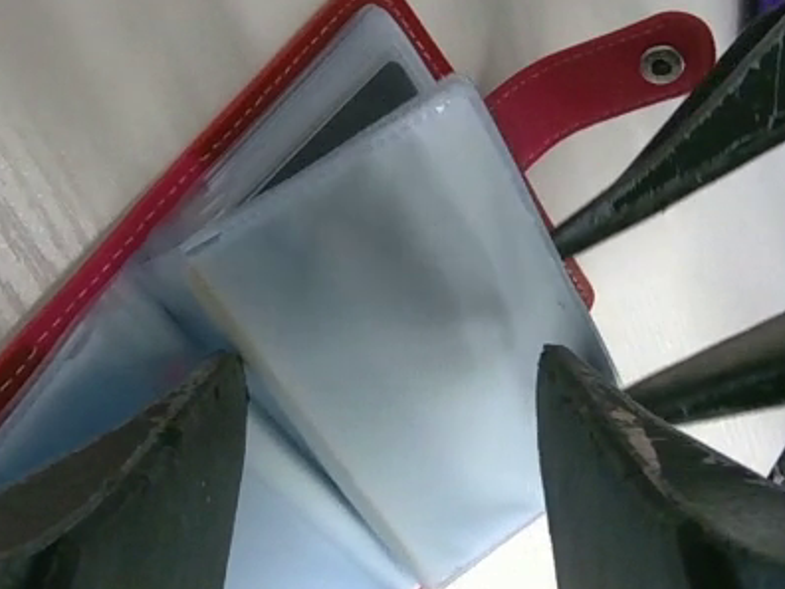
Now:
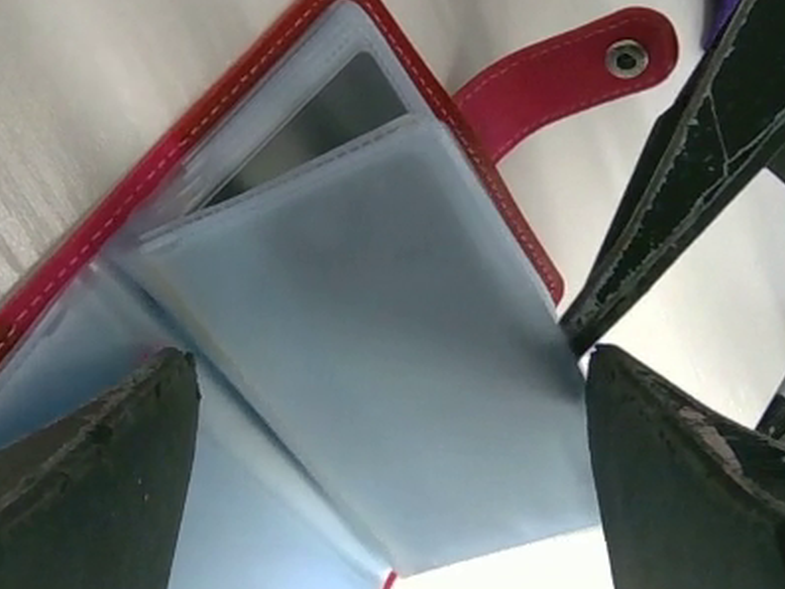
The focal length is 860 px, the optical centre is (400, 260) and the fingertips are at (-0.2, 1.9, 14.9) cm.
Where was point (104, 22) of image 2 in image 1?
[126, 35]
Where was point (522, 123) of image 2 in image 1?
[552, 130]
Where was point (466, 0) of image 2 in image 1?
[497, 9]
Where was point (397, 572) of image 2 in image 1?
[424, 588]
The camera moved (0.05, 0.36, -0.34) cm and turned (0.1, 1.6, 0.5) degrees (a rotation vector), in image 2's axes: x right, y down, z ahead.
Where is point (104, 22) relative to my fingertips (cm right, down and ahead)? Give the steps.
In image 1: (126, 35)
Lens distortion: small
With the camera's turn undone = (126, 35) rotated by (-0.1, -1.6, -0.5) degrees = (97, 37)
Parallax in y = 37 - 22 = 15 px
Pixels from centre = 37 - 260 = -223 px
Depth = (focal length * move down - pixels from centre * move ahead) / parallax = (860 * 0.36 - (-223) * (-0.34)) / 15 = (309.6 - 75.82) / 15 = 233.78 / 15 = 15.6 cm
Right of the camera = (x - centre x) * depth / focal length = (104 - 400) * 15.6 / 860 = -5.4 cm
Down from the camera = (y - centre y) * depth / focal length = (22 - 260) * 15.6 / 860 = -4.3 cm
Offset = (right, down, depth) - fingertips = (-5.4, -4.3, 15.6) - (-0.2, 1.9, 14.9) = (-5.2, -6.2, 0.7) cm
Between the fingers? no
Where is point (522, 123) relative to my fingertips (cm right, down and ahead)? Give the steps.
In image 1: (552, 130)
Lens distortion: small
With the camera's turn undone = (552, 130) rotated by (-0.1, -1.6, -0.5) degrees = (526, 131)
Parallax in y = 131 - 123 = 8 px, too small to triangulate
Depth: about 20.7 cm
Right of the camera = (x - centre x) * depth / focal length = (522 - 400) * 20.7 / 860 = 2.9 cm
Down from the camera = (y - centre y) * depth / focal length = (123 - 260) * 20.7 / 860 = -3.3 cm
Offset = (right, down, depth) - fingertips = (2.9, -3.3, 20.7) - (-0.2, 1.9, 14.9) = (3.1, -5.2, 5.8) cm
Between the fingers? no
